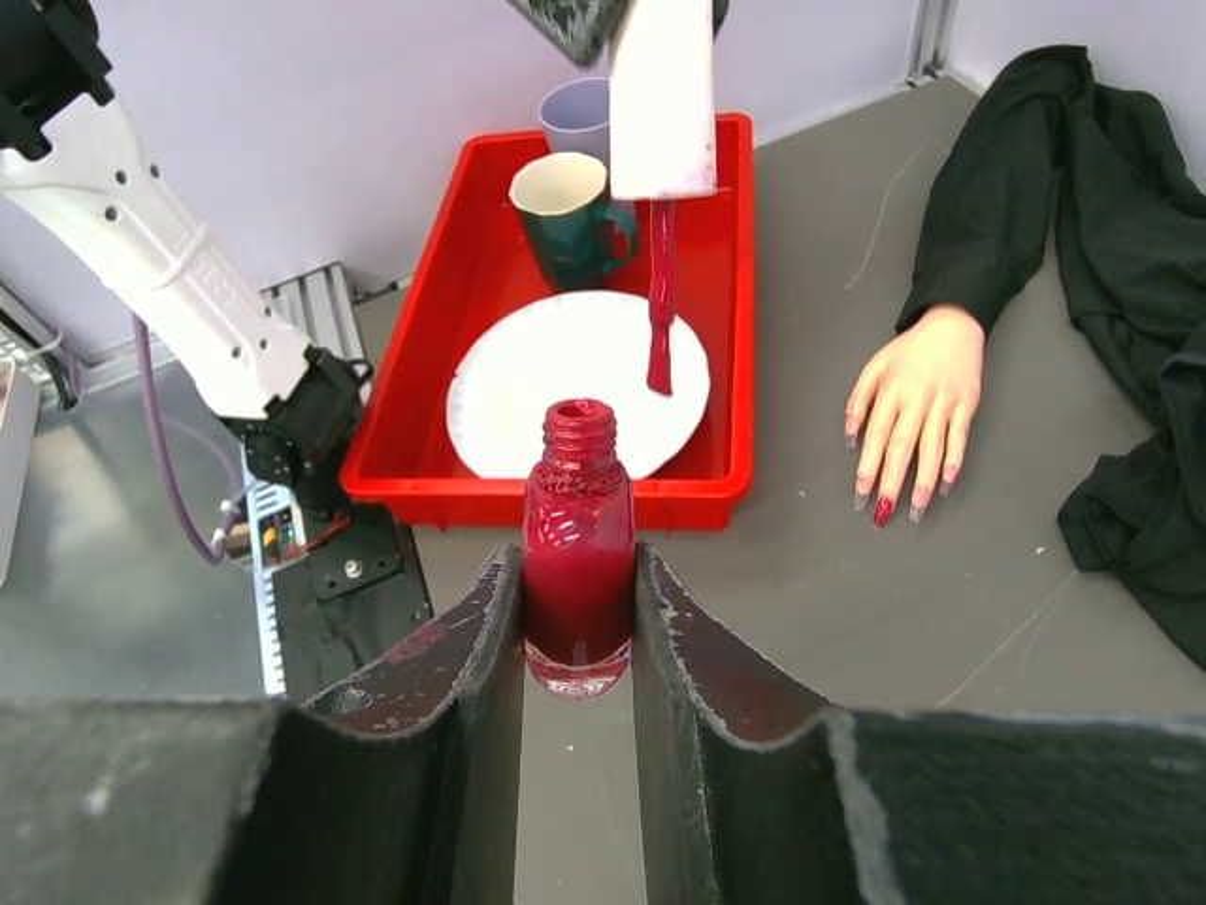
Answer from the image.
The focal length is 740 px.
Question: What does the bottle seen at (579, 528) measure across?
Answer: 1.8 cm

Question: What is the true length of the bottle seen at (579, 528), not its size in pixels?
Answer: 5.4 cm

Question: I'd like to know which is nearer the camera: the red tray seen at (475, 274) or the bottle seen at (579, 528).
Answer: the bottle

